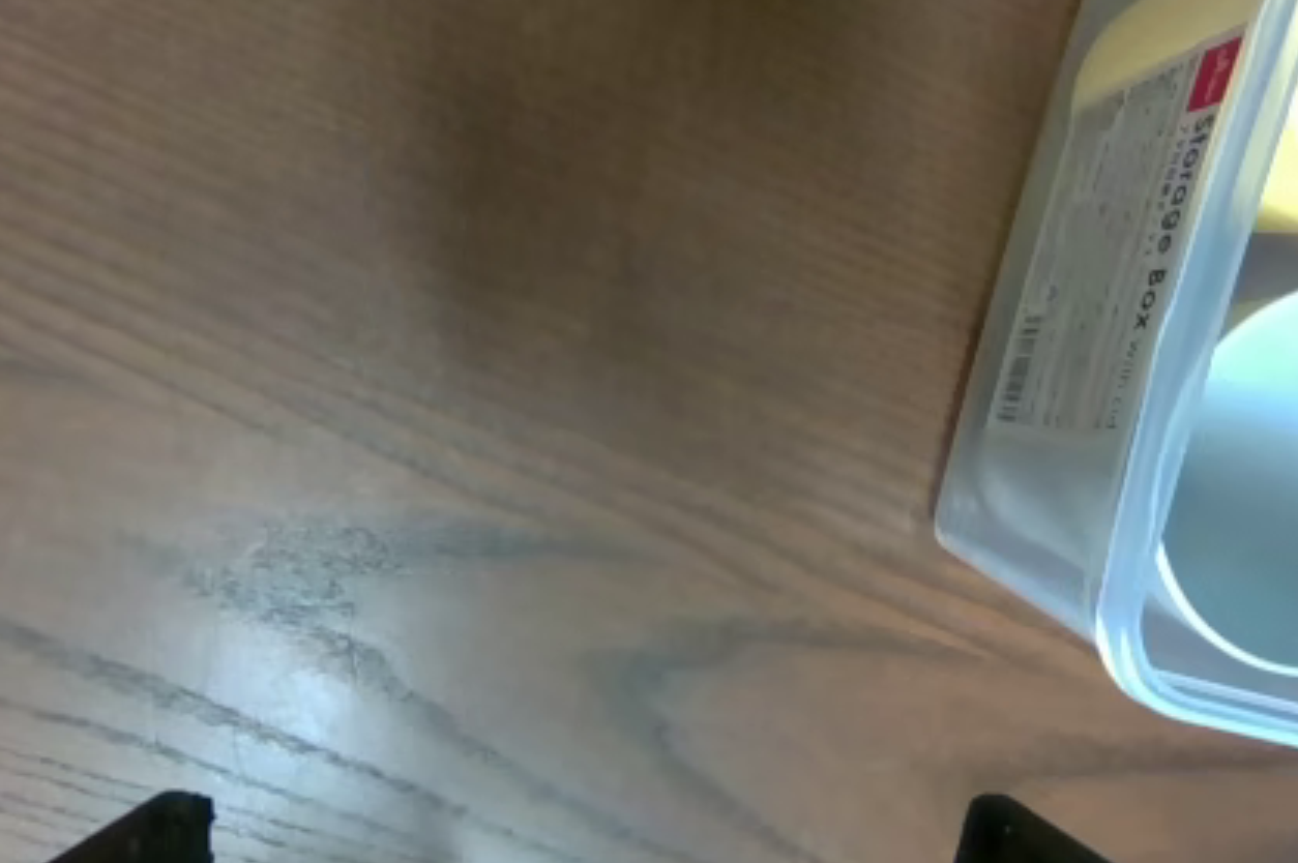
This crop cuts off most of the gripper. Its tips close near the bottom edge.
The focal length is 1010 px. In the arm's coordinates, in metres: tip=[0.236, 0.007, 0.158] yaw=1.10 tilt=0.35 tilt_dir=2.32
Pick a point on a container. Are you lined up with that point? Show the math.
Container: pixel (1138, 256)
Spot straight below the gripper: (484, 538)
Offset right in the picture: about 0.122 m
Offset up in the picture: about 0.068 m
Picture right, in the arm's axes = (cos(yaw), sin(yaw)) = (cos(1.10), sin(1.10)) = (0.454, 0.891)
Picture up, in the arm's axes = (-sin(yaw), cos(yaw)) = (-0.891, 0.454)
Move = offset right * picture right + offset up * picture up = 0.122 * (0.454, 0.891) + 0.068 * (-0.891, 0.454) = (-0.005, 0.140) m
New position = tip + move = (0.236, 0.007) + (-0.005, 0.140) = (0.231, 0.147) m
Distance to move = sqrt((-0.005)^2 + 0.140^2) = 0.140 m
Lined up (within 0.02 m)? 0.140 >= 0.02, so no
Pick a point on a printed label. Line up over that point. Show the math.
Printed label: pixel (1138, 144)
Spot straight below the gripper: (484, 538)
Offset right in the picture: about 0.129 m
Offset up in the picture: about 0.091 m
Picture right, in the arm's axes = (cos(yaw), sin(yaw)) = (cos(1.10), sin(1.10)) = (0.454, 0.891)
Picture up, in the arm's axes = (-sin(yaw), cos(yaw)) = (-0.891, 0.454)
Move = offset right * picture right + offset up * picture up = 0.129 * (0.454, 0.891) + 0.091 * (-0.891, 0.454) = (-0.023, 0.156) m
New position = tip + move = (0.236, 0.007) + (-0.023, 0.156) = (0.213, 0.163) m
Distance to move = sqrt((-0.023)^2 + 0.156^2) = 0.158 m
Lined up before moving (within 0.02 m)? 0.158 >= 0.02, so no
